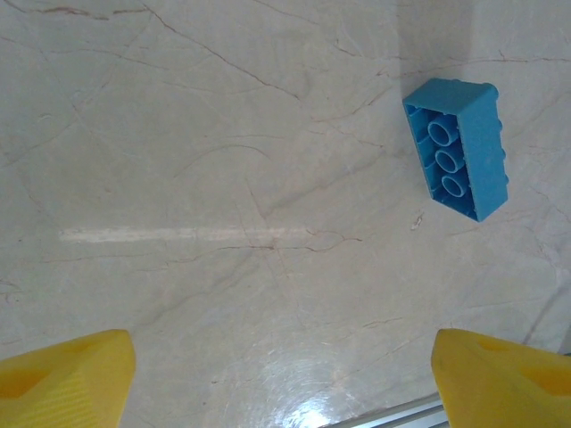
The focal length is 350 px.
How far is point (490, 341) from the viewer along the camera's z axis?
8.0 centimetres

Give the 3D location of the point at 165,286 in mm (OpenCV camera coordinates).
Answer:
(-49, 30, 149)

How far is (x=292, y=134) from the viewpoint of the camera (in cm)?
14.3

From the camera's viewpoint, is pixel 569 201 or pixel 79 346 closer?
pixel 79 346

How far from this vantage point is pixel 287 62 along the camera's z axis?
0.130 meters

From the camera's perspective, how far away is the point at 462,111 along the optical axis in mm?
134

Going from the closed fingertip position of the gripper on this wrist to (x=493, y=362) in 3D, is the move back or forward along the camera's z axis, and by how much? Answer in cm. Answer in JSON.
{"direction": "back", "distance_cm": 2.3}

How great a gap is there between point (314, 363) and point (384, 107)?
0.153 meters

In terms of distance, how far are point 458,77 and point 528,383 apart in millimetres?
147

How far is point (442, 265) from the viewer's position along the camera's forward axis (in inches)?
8.88

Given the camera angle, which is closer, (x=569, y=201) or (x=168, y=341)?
(x=168, y=341)

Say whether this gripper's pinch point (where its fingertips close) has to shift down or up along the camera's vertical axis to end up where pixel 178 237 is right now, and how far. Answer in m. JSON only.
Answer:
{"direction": "up", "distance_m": 0.026}

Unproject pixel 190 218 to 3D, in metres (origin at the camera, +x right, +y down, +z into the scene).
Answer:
(-0.036, 0.001, 0.140)

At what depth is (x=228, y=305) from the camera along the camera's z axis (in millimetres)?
167

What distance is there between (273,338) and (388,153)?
0.113 metres

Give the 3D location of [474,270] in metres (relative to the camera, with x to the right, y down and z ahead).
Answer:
(0.136, 0.039, 0.244)

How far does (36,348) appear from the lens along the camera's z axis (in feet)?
0.449

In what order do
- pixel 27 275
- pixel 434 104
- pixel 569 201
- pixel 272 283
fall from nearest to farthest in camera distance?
pixel 27 275
pixel 434 104
pixel 272 283
pixel 569 201

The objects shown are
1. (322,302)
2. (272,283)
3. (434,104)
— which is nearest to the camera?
(434,104)

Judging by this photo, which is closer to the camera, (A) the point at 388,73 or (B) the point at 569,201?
(A) the point at 388,73

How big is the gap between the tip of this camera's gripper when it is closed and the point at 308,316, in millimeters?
104

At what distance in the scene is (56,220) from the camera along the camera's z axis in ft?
0.395

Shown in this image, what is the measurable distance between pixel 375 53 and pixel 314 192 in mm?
63

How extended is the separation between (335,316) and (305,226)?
2.72 inches

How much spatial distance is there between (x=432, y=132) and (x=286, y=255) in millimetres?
88

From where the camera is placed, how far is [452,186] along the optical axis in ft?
0.577

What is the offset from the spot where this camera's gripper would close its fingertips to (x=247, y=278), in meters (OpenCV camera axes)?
(-0.016, -0.005, 0.072)
